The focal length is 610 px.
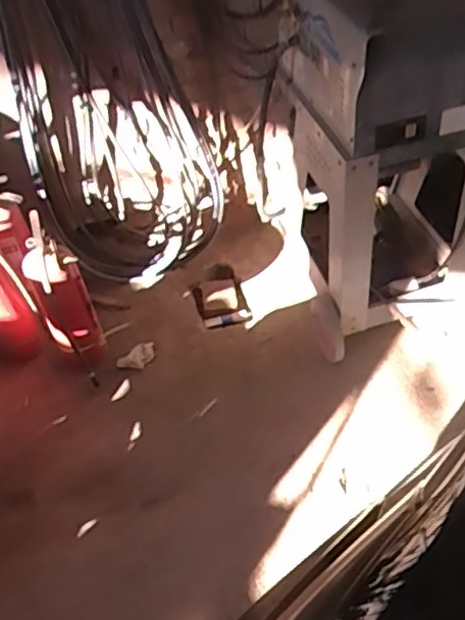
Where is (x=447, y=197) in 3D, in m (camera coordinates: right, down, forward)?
(0.731, -0.384, 2.047)

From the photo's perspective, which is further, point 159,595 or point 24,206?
point 24,206

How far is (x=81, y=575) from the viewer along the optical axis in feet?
4.757

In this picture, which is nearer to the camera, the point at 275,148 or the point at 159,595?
the point at 159,595

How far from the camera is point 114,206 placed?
7.260 feet

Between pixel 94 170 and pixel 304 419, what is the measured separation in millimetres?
1128

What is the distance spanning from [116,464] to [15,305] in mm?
586

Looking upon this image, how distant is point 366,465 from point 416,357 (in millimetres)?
394

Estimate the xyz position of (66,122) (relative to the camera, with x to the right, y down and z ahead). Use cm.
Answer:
(-52.3, -59.3, 204.0)

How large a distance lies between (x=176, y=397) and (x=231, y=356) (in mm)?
228

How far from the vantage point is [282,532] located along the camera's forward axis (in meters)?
1.432

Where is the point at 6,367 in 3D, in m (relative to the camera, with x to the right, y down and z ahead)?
(-0.726, 0.189, 2.042)

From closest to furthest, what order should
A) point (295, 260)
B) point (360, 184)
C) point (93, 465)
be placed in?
point (360, 184)
point (93, 465)
point (295, 260)

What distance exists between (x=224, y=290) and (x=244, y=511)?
91.1 cm

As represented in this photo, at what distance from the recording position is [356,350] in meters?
1.800

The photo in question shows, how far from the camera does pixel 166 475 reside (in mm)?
1634

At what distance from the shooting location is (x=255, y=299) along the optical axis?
6.991 ft

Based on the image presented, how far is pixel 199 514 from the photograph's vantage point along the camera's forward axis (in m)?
1.515

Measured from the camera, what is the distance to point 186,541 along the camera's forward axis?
145.6 cm

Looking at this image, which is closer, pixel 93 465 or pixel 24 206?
pixel 93 465

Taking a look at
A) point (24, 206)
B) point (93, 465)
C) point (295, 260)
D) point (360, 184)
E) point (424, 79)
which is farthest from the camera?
point (295, 260)

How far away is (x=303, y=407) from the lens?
5.626 feet

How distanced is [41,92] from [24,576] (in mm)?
1361
